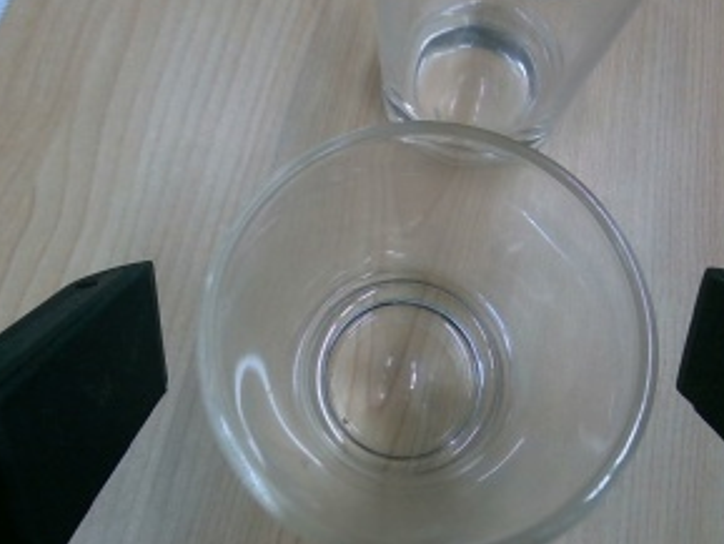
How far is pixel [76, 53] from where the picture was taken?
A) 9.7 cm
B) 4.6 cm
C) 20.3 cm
C)
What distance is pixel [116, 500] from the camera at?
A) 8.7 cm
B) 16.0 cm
B)
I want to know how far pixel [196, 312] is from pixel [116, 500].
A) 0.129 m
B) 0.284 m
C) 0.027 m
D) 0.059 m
D)
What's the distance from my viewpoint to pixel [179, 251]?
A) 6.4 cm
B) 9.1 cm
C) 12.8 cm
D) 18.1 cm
D)
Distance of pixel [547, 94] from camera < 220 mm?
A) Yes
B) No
A)
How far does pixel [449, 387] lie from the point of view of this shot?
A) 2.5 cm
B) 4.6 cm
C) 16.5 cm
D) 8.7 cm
C)
